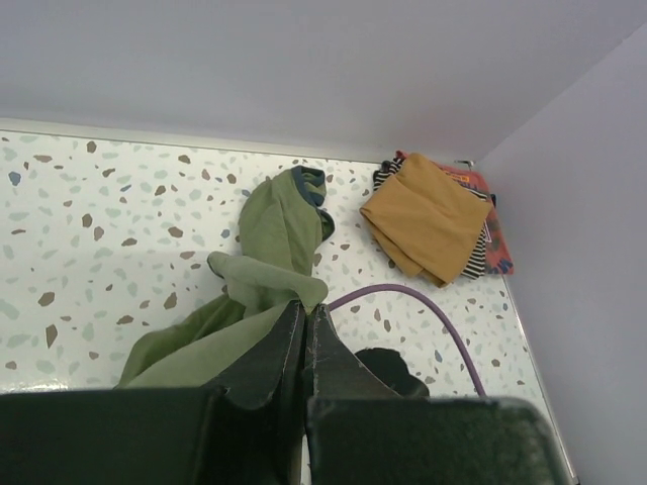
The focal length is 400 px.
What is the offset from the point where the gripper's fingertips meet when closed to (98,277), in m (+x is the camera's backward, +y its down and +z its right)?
(-0.354, 0.016, -0.289)

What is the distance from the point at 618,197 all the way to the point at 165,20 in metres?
0.72

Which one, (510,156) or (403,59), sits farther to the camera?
(510,156)

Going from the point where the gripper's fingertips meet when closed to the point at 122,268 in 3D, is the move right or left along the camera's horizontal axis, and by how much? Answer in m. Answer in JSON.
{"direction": "left", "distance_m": 0.266}

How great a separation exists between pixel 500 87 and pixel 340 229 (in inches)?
14.84

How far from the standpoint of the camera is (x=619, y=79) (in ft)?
2.11

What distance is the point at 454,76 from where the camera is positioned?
64.0 cm

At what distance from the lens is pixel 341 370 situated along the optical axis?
84 mm

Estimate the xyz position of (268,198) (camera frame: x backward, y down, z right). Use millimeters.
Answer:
(-601, -72, -94)

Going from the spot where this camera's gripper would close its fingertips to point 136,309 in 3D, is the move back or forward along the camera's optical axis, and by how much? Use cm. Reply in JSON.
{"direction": "forward", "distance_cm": 35.6}

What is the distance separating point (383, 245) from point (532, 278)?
0.35 metres

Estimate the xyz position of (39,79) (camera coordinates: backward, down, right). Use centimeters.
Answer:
(-50.3, -21.5, -37.5)

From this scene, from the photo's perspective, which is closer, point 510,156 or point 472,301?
point 472,301

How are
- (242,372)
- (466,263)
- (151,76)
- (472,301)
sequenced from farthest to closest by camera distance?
(472,301), (466,263), (151,76), (242,372)

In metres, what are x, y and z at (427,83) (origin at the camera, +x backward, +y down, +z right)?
(-0.642, -0.266, 0.159)

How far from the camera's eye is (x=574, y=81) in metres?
0.70

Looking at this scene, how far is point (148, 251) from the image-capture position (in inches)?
21.23

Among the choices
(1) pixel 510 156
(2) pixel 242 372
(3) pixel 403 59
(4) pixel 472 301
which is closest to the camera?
(2) pixel 242 372

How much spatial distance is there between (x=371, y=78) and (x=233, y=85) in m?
0.21

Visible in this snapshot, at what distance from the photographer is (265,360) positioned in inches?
3.53

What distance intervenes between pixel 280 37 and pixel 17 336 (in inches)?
19.00

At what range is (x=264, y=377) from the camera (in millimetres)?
80

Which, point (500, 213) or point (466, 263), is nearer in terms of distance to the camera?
point (466, 263)

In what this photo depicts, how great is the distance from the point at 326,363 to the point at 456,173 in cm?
80.1

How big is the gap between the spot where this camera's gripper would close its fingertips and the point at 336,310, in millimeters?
474

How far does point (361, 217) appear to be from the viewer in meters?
0.71

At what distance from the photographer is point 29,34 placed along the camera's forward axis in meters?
0.45
